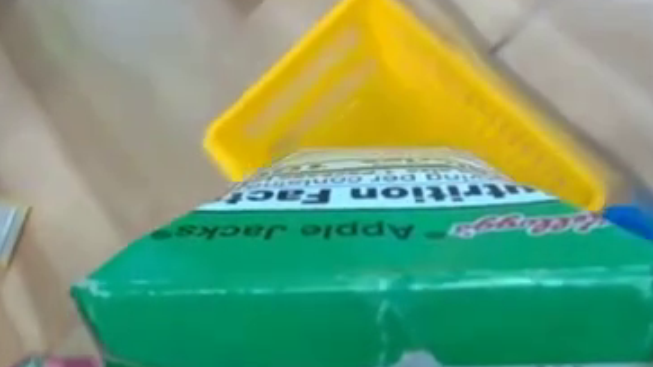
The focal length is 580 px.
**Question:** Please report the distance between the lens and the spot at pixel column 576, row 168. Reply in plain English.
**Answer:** 9 inches.

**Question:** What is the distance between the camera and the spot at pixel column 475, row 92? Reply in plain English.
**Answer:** Somewhere near 10 inches.

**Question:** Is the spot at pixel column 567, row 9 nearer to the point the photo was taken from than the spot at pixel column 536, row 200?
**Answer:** no

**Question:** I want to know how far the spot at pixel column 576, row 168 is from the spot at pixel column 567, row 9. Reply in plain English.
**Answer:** Around 5 inches.

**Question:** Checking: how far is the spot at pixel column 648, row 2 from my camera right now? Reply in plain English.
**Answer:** 12 inches or so.

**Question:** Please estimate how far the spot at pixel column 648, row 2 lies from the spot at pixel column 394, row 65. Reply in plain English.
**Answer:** Roughly 5 inches.

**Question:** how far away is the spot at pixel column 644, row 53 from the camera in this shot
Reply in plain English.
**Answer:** The spot at pixel column 644, row 53 sits about 12 inches away.

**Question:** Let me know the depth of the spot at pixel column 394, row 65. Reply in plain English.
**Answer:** About 12 inches from the camera.

